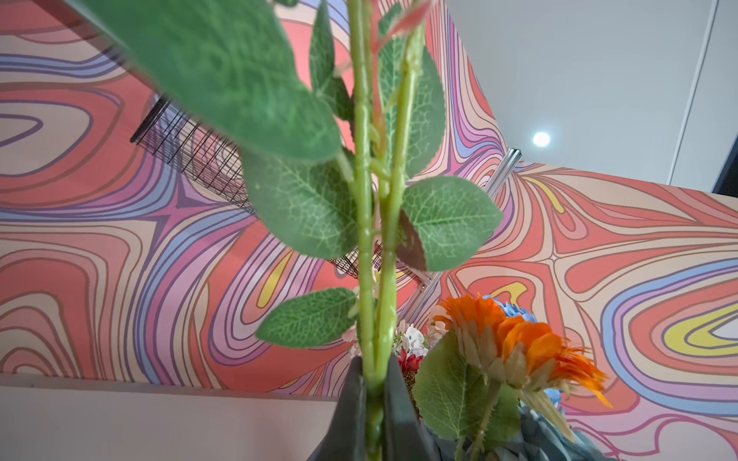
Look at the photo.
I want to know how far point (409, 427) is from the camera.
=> From the viewpoint of this photo, point (409, 427) is 63 millimeters away.
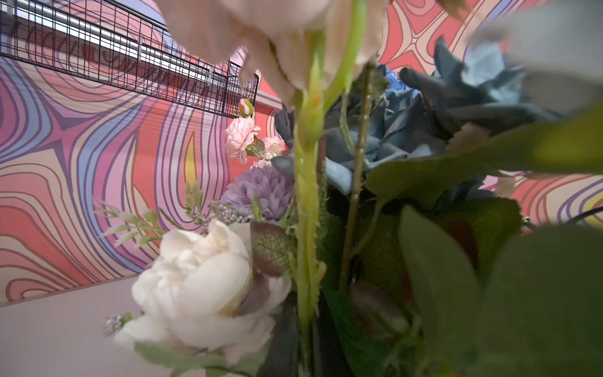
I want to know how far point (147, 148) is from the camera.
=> From the viewpoint of this photo, point (147, 148) is 484 millimeters away.
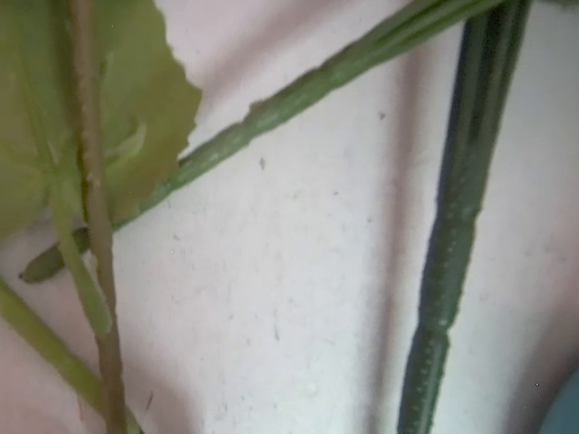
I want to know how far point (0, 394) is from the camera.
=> From the viewpoint of this photo, point (0, 394) is 81 millimeters away.
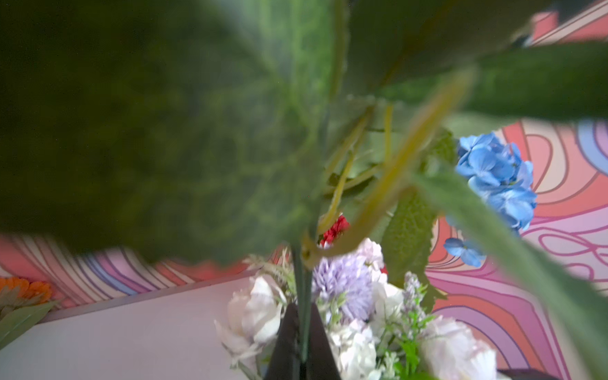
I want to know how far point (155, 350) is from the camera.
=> From the viewpoint of this photo, point (155, 350) is 399 millimeters away.
